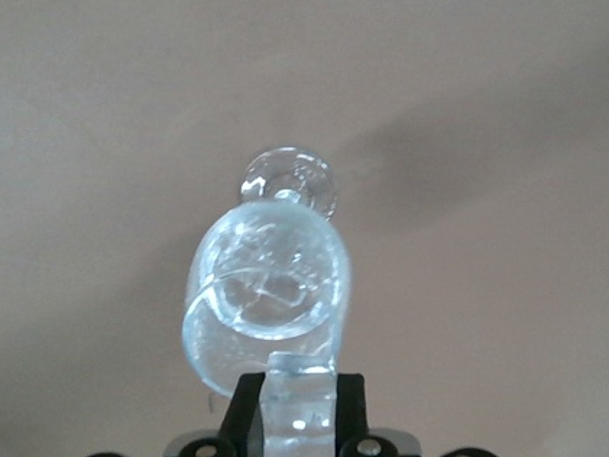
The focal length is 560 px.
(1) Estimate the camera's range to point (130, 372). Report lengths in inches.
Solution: 18.8 in
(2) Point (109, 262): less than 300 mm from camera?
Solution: no
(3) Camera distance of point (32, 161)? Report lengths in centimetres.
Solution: 41.3 cm
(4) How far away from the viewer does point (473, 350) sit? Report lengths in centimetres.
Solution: 45.9 cm
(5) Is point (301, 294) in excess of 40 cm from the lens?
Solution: no
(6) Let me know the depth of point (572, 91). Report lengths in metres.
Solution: 0.380 m
